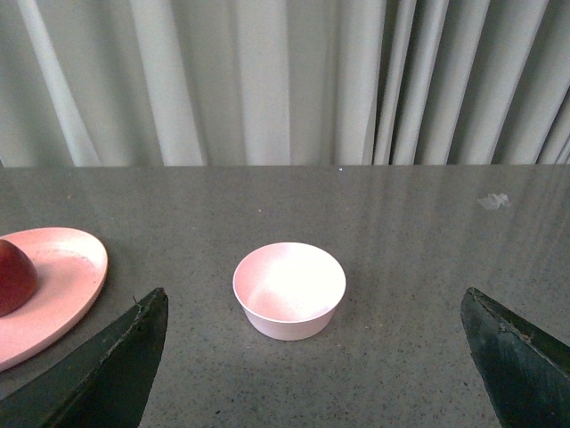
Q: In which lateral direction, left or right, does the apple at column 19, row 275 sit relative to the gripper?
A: left
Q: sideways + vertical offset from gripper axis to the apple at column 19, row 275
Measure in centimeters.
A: left by 30.8, down by 18.4
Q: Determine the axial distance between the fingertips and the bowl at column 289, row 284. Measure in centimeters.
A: 26.4
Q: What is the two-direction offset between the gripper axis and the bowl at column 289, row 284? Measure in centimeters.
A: left by 0.3, down by 22.2
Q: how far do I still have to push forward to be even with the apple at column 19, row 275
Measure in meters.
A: 0.233
